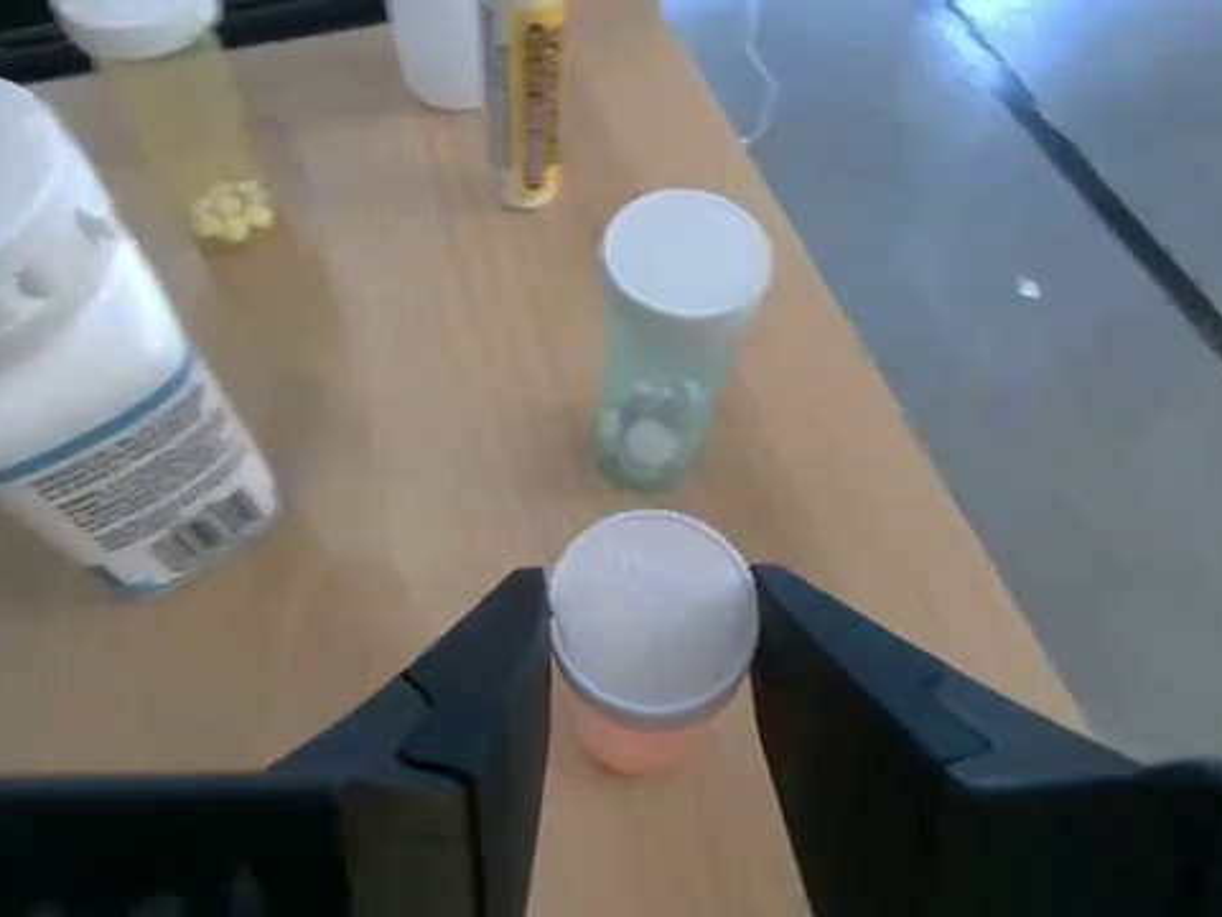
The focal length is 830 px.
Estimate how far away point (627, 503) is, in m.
0.18
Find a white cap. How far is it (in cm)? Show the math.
Pixel: (655, 620)
Opposite edges: (654, 510), (654, 729)
Size in pixels = 729 - 510 = 219 px
Physical size ≈ 2.7 cm
Distance from the camera = focal length * physical size / size in pixels = 830 * 2.7 / 219 = 10.2 cm
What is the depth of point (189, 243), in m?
0.21
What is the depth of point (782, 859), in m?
0.15
